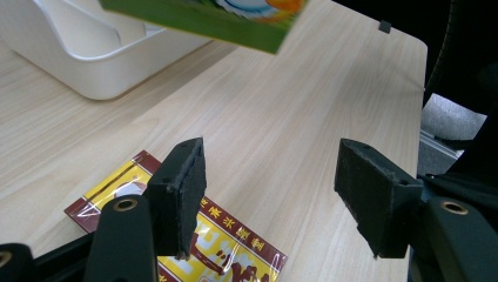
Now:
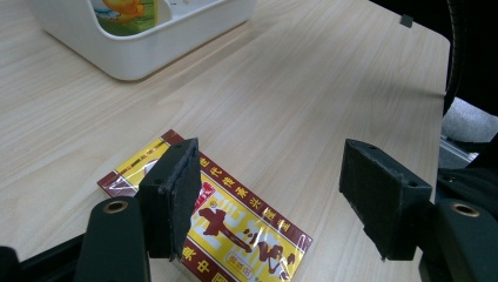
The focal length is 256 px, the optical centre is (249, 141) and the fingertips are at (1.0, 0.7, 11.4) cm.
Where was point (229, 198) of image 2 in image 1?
[202, 219]
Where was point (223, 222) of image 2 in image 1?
[196, 245]
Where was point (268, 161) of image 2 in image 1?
[245, 177]
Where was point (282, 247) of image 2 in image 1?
[256, 267]
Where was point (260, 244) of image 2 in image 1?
[233, 266]
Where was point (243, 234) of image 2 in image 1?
[216, 256]
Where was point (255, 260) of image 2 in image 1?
out of view
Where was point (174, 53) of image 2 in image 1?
[149, 70]
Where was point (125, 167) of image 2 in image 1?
[94, 192]
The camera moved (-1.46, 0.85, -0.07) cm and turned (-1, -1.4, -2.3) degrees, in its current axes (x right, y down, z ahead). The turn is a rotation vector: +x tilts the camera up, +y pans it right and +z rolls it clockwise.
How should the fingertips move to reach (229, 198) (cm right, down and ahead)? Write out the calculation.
In image 1: (202, 219)
Lens distortion: small
With the camera's turn undone = (202, 219) rotated by (1, 1.4, 2.3) degrees = (206, 212)
Disparity in x = 206 - 229 = -23 px
Pixels from centre = 206 - 249 = -43 px
Depth = (focal length * move right - pixels from centre * move ahead) / disparity = (256 * (-1.46) - (-43) * (-0.07)) / (-23) = (-373.76 - 3.01) / (-23) = -376.77 / (-23) = 16.4 cm
Right of the camera = (x - centre x) * depth / focal length = (229 - 249) * 16.4 / 256 = -1.3 cm
Down from the camera = (y - centre y) * depth / focal length = (198 - 141) * 16.4 / 256 = 3.7 cm
From the fingertips = (right, down, depth) - fingertips = (-1.3, 3.7, 16.4) - (1.0, 0.7, 11.4) = (-2.3, 3.0, 5.0) cm
Between the fingers? no
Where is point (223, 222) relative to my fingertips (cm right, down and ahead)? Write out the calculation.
In image 1: (196, 245)
Lens distortion: small
With the camera's turn undone = (196, 245) rotated by (1, 1.4, 2.3) degrees = (199, 237)
Disparity in x = 199 - 223 = -24 px
Pixels from centre = 199 - 249 = -50 px
Depth = (focal length * move right - pixels from centre * move ahead) / disparity = (256 * (-1.46) - (-50) * (-0.07)) / (-24) = (-373.76 - 3.5) / (-24) = -377.26 / (-24) = 15.7 cm
Right of the camera = (x - centre x) * depth / focal length = (223 - 249) * 15.7 / 256 = -1.6 cm
Down from the camera = (y - centre y) * depth / focal length = (222 - 141) * 15.7 / 256 = 5.0 cm
From the fingertips = (right, down, depth) - fingertips = (-1.6, 5.0, 15.7) - (1.0, 0.7, 11.4) = (-2.6, 4.3, 4.3) cm
Between the fingers? no
